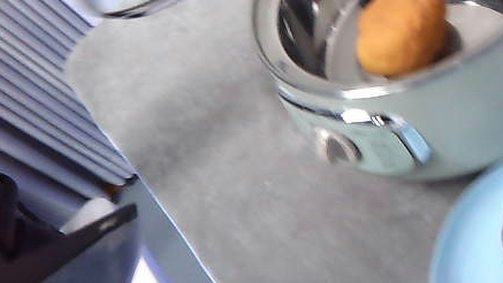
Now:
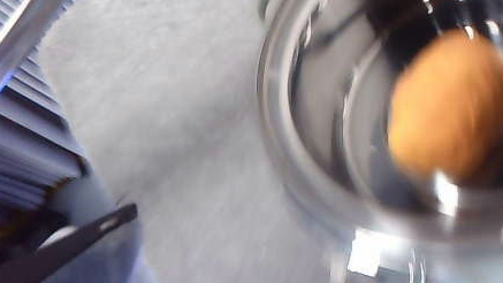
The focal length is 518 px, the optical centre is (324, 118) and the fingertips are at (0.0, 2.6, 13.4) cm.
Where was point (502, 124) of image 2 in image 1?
[443, 36]
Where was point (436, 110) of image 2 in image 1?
[390, 22]
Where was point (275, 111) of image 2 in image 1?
[267, 33]
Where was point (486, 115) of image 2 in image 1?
[427, 23]
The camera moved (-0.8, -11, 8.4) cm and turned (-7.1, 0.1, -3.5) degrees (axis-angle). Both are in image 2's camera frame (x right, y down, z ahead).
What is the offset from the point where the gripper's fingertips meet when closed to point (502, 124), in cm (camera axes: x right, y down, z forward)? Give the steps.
Match in image 1: (443, 36)
Lens distortion: small
With the camera's turn undone = (443, 36) rotated by (7.1, -0.1, 3.5) degrees = (452, -24)
Shift in y = -24 - 124 = -148 px
Pixels from centre = -24 - 118 = -142 px
Depth = (focal length * move down - pixels from centre * move ahead) / shift = (518 * (-11) - (-142) * 8.4) / (-148) = (-5698 - (-1192.8)) / (-148) = -4505.2 / (-148) = 30.4 cm
Right of the camera = (x - centre x) * depth / focal length = (502 - 324) * 30.4 / 518 = 10.4 cm
Down from the camera = (y - centre y) * depth / focal length = (124 - 118) * 30.4 / 518 = 0.4 cm
Offset = (right, down, depth) - fingertips = (10.4, 0.4, 30.4) - (0.0, 2.6, 13.4) = (10.4, -2.2, 17.0) cm
Would the fingertips close on that exact spot? no
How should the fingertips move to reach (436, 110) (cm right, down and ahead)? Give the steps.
Match in image 1: (390, 22)
Lens distortion: small
With the camera's turn undone = (390, 22) rotated by (7.1, -0.1, 3.5) degrees = (399, -42)
Shift in y = -42 - 110 = -152 px
Pixels from centre = -42 - 118 = -160 px
Depth = (focal length * move down - pixels from centre * move ahead) / shift = (518 * (-11) - (-160) * 8.4) / (-152) = (-5698 - (-1344)) / (-152) = -4354 / (-152) = 28.6 cm
Right of the camera = (x - centre x) * depth / focal length = (436 - 324) * 28.6 / 518 = 6.2 cm
Down from the camera = (y - centre y) * depth / focal length = (110 - 118) * 28.6 / 518 = -0.4 cm
Offset = (right, down, depth) - fingertips = (6.2, -0.4, 28.6) - (0.0, 2.6, 13.4) = (6.2, -3.0, 15.2) cm
Would the fingertips close on that exact spot? no
